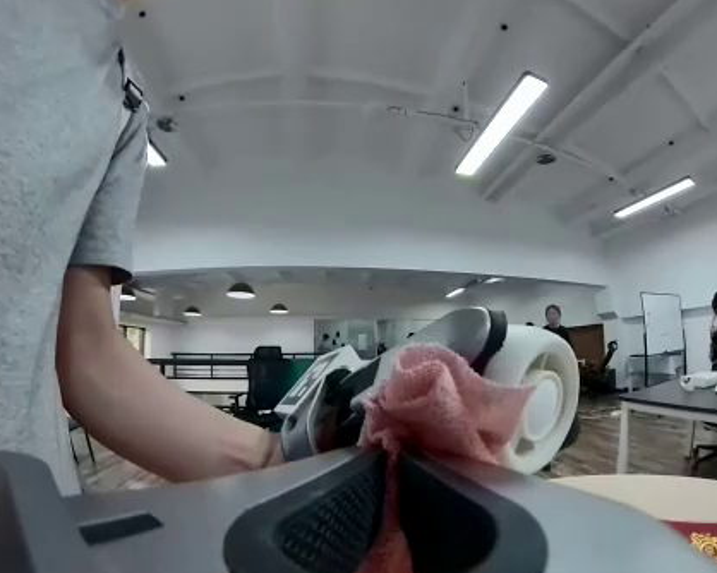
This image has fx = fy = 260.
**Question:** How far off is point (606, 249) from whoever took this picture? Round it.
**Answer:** 3.7 m

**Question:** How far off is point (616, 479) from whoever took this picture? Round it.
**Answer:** 0.4 m

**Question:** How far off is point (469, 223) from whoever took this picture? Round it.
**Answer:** 3.6 m

